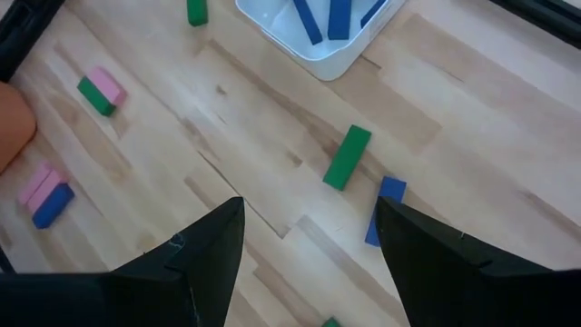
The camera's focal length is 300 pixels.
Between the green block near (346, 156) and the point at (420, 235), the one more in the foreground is the point at (420, 235).
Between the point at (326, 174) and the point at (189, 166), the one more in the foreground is the point at (326, 174).
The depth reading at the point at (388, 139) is 337 mm.
